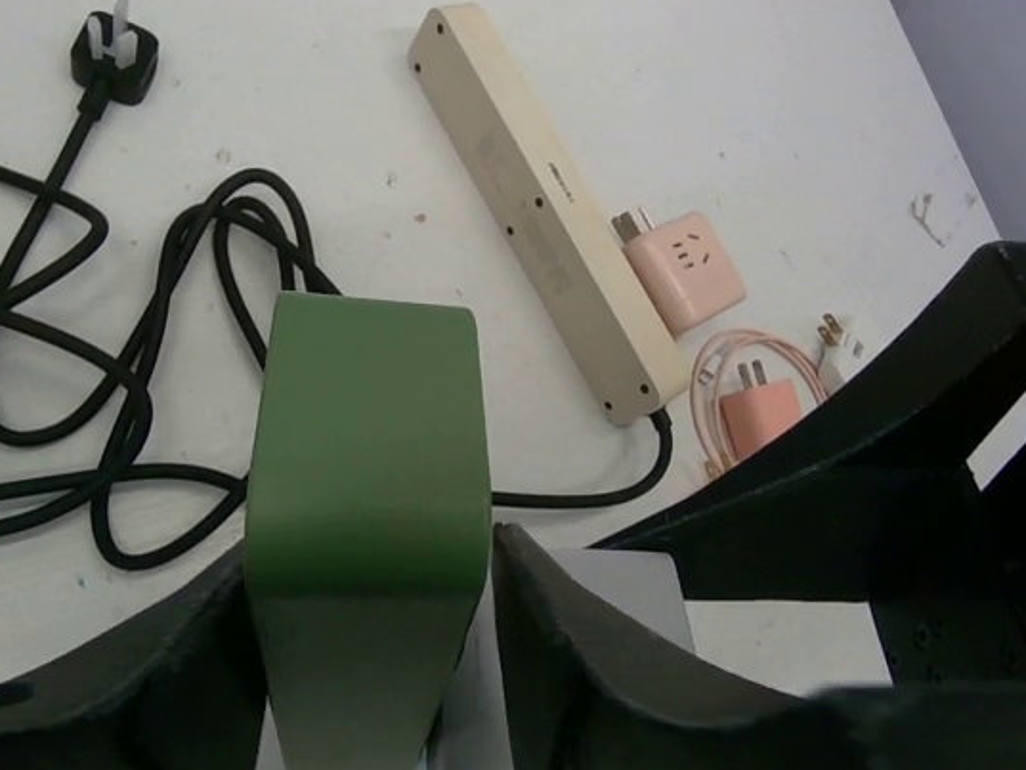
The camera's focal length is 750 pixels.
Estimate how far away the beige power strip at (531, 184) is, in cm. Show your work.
Real size ≈ 24.5 cm
Edges: (433, 10), (657, 408)
Apparent size = √((657 − 433)² + (408 − 10)²) = 457 px
Distance = focal length × real size / apparent size = 750 × 24.5 / 457 = 40.2 cm
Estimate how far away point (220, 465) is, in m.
0.34
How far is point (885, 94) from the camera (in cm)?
62.0
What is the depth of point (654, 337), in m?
0.39
